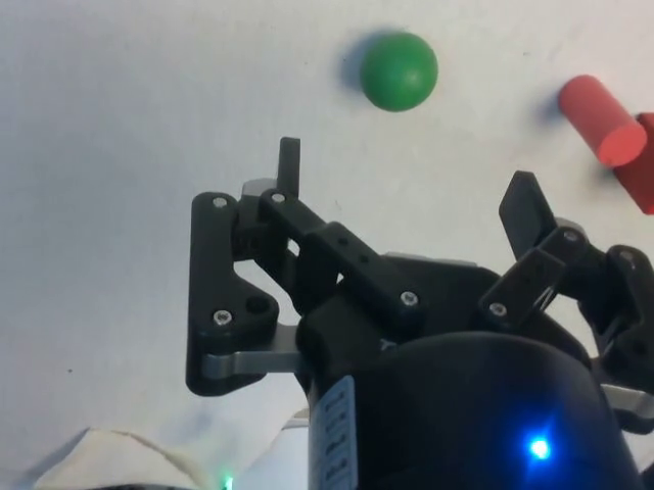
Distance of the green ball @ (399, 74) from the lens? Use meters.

That's 0.341 m.

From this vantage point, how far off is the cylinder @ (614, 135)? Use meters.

It's about 0.356 m away.

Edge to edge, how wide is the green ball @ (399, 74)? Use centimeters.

Best guess: 4.3 cm.

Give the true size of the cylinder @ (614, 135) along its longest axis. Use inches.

About 2.5 in, I think.

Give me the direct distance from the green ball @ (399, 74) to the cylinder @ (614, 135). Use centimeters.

12.9 cm

